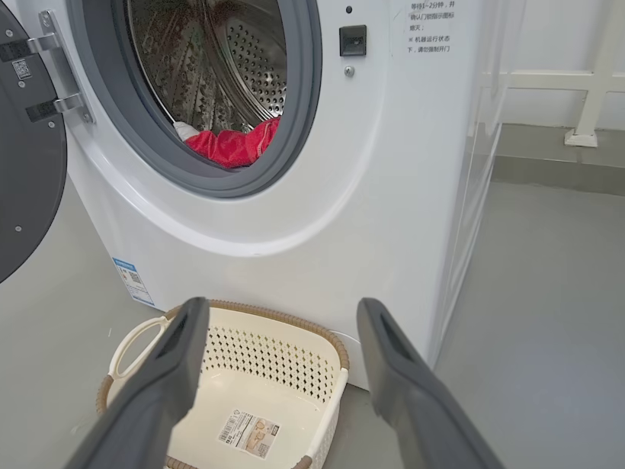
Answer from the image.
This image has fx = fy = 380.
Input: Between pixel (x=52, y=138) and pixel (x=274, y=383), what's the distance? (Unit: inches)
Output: 19.0 in
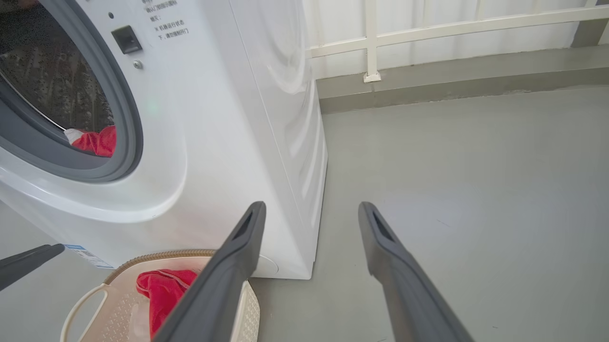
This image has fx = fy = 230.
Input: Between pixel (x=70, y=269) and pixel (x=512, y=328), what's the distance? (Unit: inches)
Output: 43.3 in
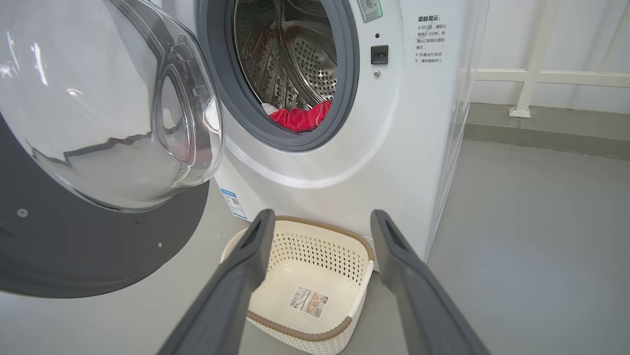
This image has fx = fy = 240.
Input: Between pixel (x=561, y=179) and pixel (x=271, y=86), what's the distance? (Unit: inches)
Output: 37.4 in
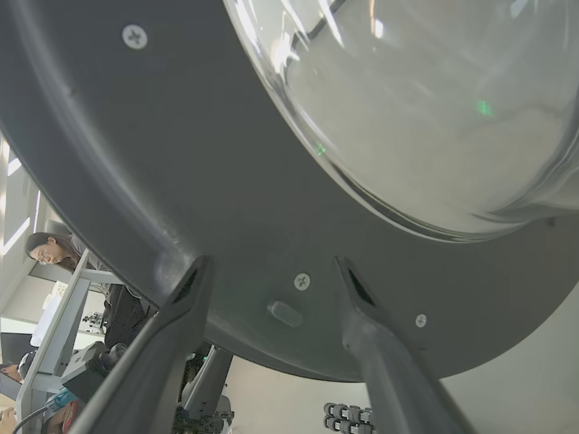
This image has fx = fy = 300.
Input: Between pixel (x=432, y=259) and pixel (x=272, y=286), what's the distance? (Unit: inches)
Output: 3.7 in
